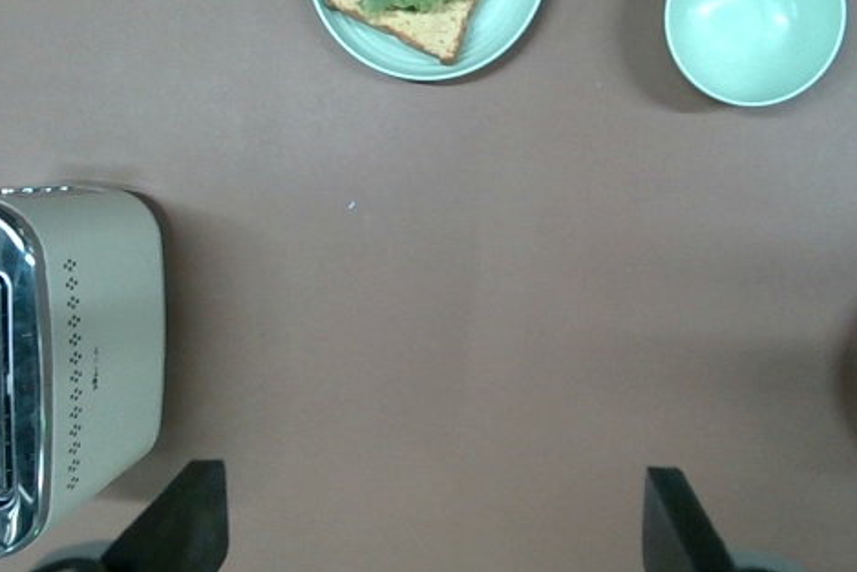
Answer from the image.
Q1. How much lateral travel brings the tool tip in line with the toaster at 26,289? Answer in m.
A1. Left by 0.283 meters

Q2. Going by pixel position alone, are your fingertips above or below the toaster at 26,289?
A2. Below

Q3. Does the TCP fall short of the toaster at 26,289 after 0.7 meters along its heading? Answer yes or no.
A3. No

